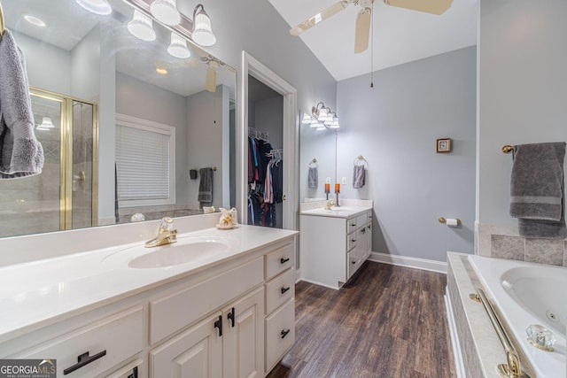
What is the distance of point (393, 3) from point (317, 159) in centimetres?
181

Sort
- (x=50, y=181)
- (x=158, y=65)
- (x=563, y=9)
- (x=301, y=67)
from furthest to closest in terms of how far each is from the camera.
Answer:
(x=301, y=67) > (x=563, y=9) > (x=158, y=65) > (x=50, y=181)

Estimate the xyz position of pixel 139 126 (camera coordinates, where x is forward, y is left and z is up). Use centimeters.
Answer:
(118, 76, 33)

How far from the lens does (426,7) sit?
1306 millimetres

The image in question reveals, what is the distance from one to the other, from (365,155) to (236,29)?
2316 mm

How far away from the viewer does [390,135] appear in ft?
10.1

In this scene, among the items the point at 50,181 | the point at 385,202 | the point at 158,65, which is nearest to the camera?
the point at 50,181

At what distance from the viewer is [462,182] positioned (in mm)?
2654

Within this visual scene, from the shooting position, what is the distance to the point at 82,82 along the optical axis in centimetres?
96

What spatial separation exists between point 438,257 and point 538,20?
238 cm

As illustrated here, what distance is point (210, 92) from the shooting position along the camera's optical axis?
1536 millimetres

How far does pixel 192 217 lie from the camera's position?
1.40 metres

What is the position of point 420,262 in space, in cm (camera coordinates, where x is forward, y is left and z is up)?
(290, -177, -95)

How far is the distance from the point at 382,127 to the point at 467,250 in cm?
183

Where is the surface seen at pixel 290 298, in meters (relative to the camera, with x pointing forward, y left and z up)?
(1.37, -0.04, -0.67)

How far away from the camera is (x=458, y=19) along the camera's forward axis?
7.17 ft

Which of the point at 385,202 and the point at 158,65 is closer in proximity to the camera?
the point at 158,65

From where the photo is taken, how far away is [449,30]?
92.6 inches

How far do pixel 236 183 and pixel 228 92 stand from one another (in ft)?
2.20

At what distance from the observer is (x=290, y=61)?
7.63ft

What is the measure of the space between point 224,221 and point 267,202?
133 cm

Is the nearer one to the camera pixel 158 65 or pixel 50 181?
pixel 50 181

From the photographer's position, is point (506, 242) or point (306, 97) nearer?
point (506, 242)
